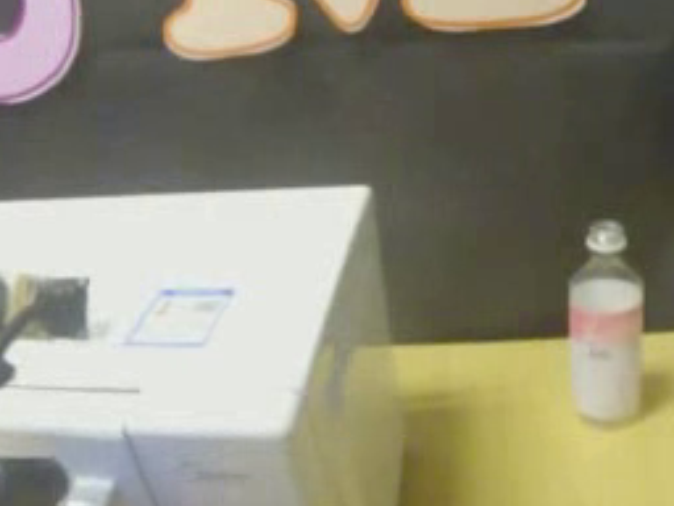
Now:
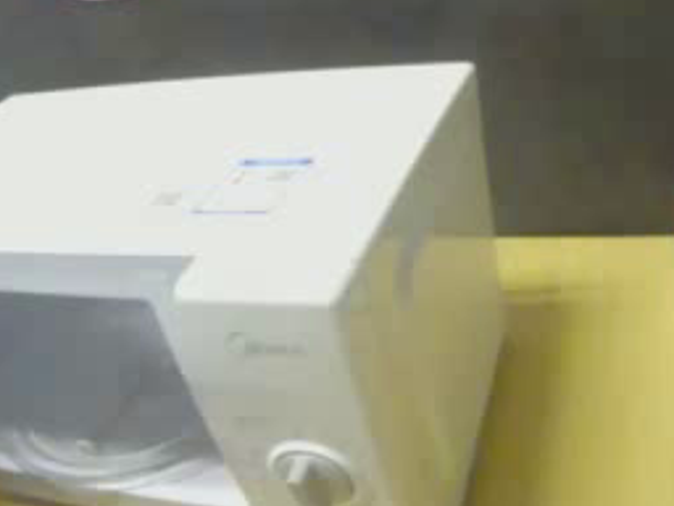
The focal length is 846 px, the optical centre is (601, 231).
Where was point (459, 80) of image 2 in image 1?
[360, 202]
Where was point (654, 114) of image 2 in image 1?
[533, 225]
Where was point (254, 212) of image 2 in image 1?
[187, 344]
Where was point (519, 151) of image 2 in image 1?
[410, 264]
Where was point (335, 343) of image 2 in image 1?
[280, 463]
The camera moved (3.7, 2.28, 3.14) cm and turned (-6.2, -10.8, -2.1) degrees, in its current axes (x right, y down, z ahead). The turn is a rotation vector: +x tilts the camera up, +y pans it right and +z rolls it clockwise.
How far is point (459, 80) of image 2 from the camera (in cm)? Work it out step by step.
Match in image 1: (360, 202)
Lens distortion: too large to triangulate
Estimated depth ≈ 52.8 cm
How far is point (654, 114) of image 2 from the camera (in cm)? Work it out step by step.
Match in image 1: (533, 225)
Lens distortion: too large to triangulate
Estimated depth ≈ 71.3 cm
